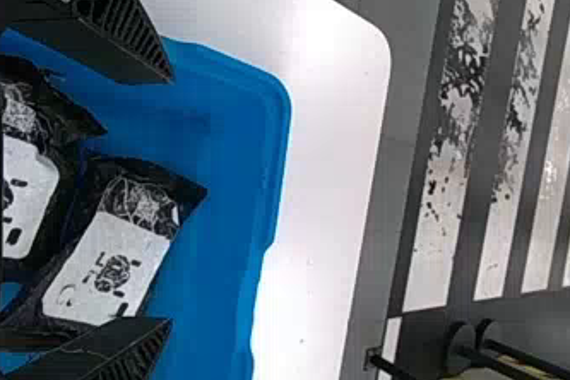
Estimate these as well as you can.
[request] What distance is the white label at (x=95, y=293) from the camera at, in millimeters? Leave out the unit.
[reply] 223
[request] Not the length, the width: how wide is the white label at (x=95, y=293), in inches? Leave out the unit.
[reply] 2.2
